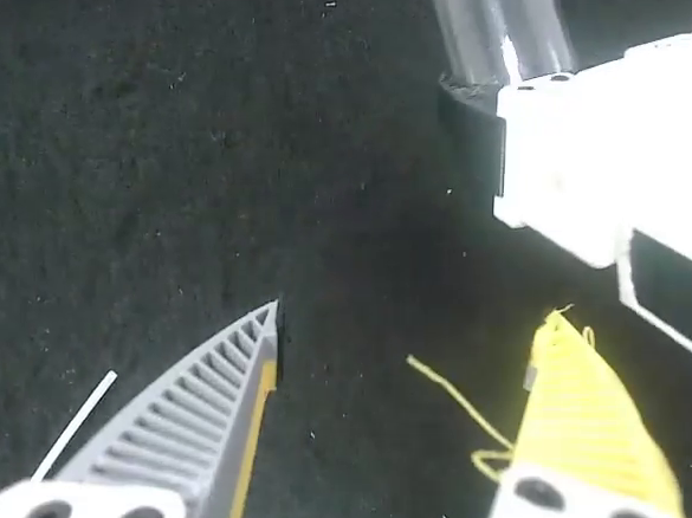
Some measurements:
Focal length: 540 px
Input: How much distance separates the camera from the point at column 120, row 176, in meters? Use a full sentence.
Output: The point at column 120, row 176 lies at roughly 0.216 m from the camera.
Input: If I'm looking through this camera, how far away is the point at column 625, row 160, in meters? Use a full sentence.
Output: From the lens, the point at column 625, row 160 is about 0.122 m away.
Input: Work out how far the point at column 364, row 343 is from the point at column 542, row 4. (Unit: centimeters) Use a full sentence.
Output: Going straight from the point at column 364, row 343 to the point at column 542, row 4 covers 13.8 cm.
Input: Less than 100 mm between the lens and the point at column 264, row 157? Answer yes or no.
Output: no
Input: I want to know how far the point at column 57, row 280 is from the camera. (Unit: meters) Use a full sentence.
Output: The z-distance from the camera to the point at column 57, row 280 is 0.211 m.
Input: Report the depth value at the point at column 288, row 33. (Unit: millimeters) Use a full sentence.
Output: The point at column 288, row 33 appears at a camera distance of 227 mm.
